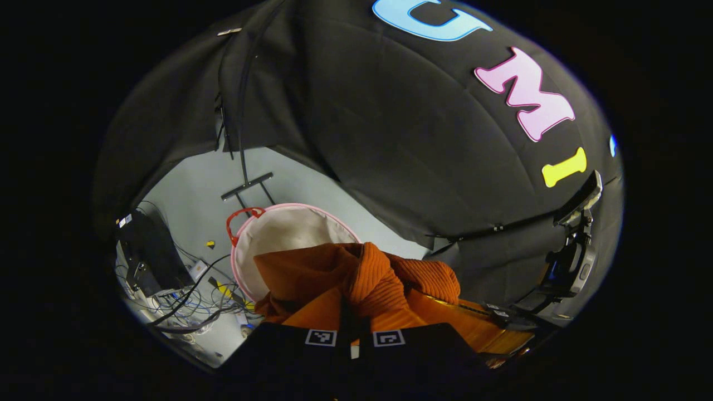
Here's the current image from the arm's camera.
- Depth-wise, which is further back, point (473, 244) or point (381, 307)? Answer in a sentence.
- Depth comparison of point (473, 244) and point (381, 307): the farther is point (473, 244).
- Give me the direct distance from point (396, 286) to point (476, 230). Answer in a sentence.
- The segment joining point (396, 286) and point (476, 230) has a length of 59.8 cm.
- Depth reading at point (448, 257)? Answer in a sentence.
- The estimated depth of point (448, 257) from the camera is 60.7 cm.
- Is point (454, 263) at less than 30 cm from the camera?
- No
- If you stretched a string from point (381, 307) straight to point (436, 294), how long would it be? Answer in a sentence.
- The vector from point (381, 307) to point (436, 294) has a length of 3.8 cm.
